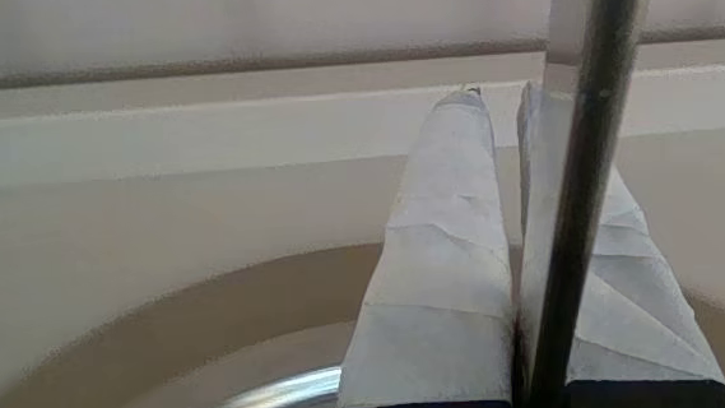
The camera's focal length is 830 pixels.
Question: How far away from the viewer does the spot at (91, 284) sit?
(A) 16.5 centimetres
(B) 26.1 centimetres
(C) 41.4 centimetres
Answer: B

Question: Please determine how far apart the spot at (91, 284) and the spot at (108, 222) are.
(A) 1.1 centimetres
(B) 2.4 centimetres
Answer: B

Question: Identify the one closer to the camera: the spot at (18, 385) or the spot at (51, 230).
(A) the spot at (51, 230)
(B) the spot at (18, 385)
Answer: B

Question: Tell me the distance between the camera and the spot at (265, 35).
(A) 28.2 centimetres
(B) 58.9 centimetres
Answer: A

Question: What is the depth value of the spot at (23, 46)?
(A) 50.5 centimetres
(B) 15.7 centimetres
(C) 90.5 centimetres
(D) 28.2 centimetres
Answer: D

